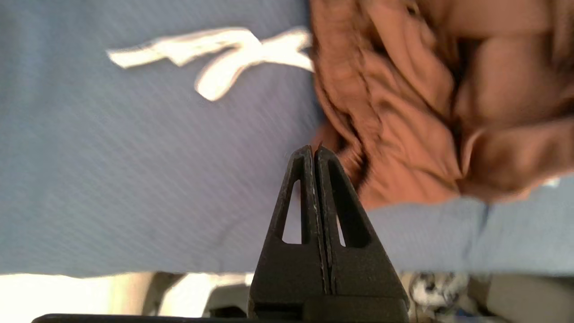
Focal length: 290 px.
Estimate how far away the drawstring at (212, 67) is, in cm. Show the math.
Actual size ≈ 5.5 cm
Opposite edges: (206, 30), (218, 99)
Size in pixels = √((218 - 206)² + (99 - 30)²) = 70 px
Depth = focal length × actual size / size in pixels = 290 × 5.5 / 70 = 22.8 cm
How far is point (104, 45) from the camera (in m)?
0.21
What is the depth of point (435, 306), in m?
0.93
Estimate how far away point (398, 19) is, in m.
0.24
